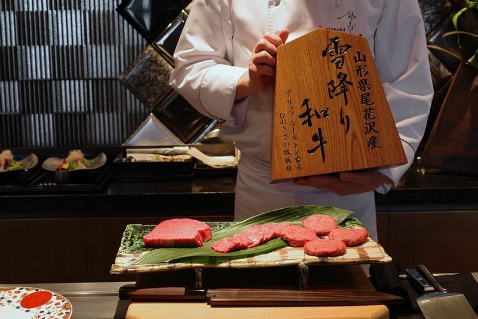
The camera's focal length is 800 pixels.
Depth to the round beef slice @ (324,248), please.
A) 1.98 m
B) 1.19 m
B) 1.19 m
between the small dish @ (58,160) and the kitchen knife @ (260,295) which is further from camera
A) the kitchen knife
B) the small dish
B) the small dish
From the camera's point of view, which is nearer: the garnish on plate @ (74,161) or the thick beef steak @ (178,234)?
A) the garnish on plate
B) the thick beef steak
B) the thick beef steak
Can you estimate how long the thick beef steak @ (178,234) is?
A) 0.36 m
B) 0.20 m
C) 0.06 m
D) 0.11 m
D) 0.11 m
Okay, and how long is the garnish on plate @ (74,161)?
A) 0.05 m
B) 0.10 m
B) 0.10 m
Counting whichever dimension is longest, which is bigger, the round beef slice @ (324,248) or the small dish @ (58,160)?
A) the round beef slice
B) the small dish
B) the small dish
